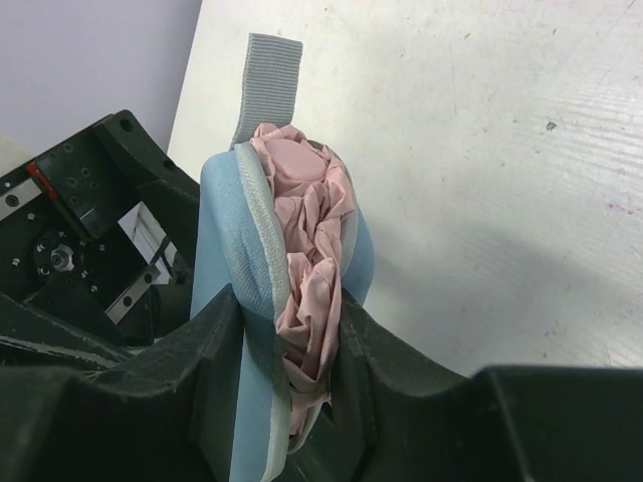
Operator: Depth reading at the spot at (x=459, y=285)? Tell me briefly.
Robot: Its depth is about 27.7 centimeters.
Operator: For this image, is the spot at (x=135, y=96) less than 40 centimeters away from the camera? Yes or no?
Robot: No
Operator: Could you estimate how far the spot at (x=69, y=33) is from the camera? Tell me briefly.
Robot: Roughly 55.5 centimeters from the viewpoint.
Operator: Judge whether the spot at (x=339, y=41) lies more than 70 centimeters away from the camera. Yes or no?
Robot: No
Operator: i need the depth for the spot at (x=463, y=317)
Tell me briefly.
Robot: Approximately 27.3 centimeters.
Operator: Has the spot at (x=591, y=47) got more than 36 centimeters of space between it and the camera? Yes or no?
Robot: No
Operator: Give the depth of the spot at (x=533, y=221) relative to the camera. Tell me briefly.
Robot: Approximately 24.5 centimeters.
